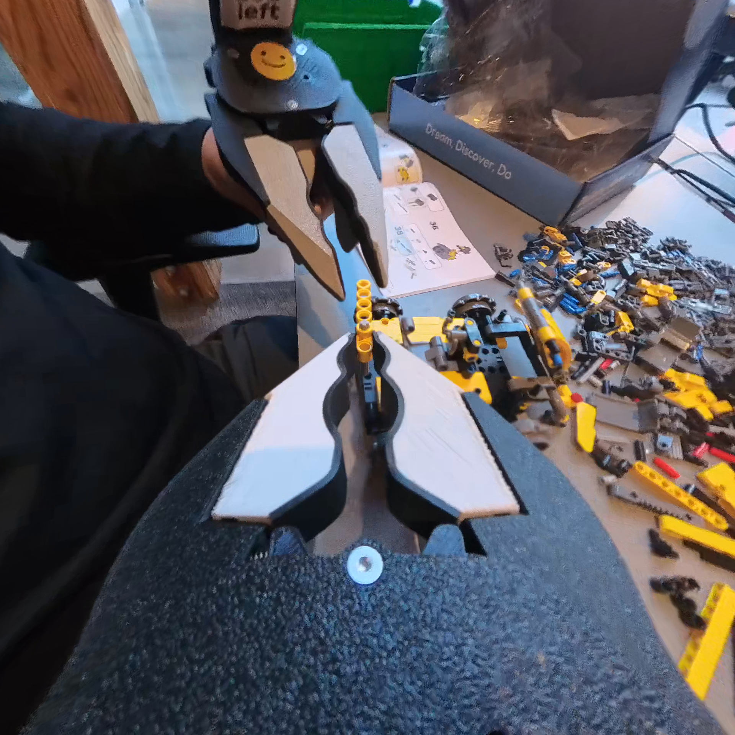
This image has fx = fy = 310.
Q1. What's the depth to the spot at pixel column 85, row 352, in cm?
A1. around 17.0 centimetres

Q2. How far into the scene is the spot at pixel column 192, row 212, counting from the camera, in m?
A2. around 0.285 metres

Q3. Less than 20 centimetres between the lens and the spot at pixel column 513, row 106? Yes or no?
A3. no

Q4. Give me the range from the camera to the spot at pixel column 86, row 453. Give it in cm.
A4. around 14.8 centimetres

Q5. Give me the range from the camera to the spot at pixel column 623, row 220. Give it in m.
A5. around 0.388 metres

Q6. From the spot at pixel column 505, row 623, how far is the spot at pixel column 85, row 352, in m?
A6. around 0.220 metres

